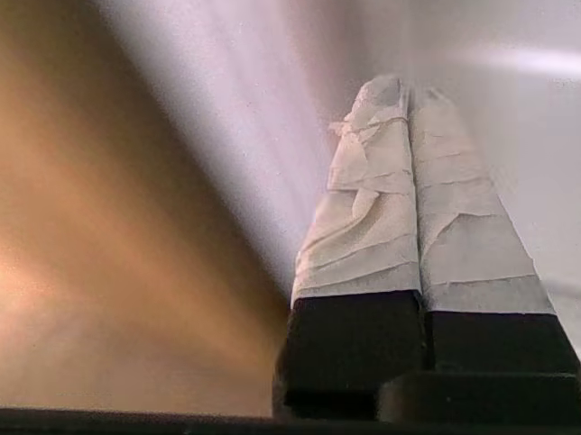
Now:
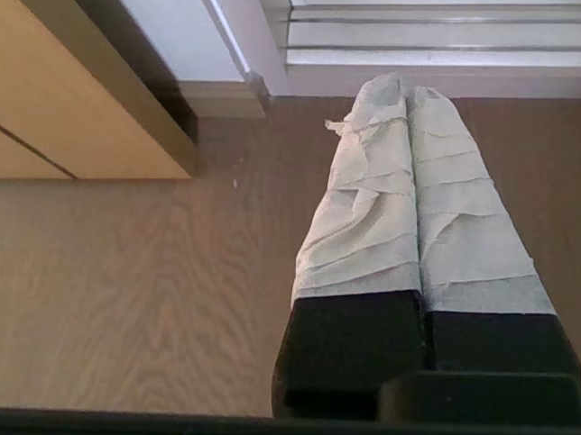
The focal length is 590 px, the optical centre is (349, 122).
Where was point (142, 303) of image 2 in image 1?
out of view
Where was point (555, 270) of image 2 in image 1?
out of view
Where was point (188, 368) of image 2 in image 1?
out of view
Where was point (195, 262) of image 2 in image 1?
out of view
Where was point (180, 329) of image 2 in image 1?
out of view
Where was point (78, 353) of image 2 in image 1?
out of view
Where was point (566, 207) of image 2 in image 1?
out of view
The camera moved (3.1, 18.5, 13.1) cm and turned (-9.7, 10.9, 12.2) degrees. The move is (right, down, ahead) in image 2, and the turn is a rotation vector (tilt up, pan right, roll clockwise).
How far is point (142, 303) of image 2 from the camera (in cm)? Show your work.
In image 1: out of view, so can't triangulate
Estimated depth ≈ 67.5 cm
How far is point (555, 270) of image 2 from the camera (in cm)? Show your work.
In image 1: out of view, so can't triangulate
Estimated depth ≈ 65.9 cm
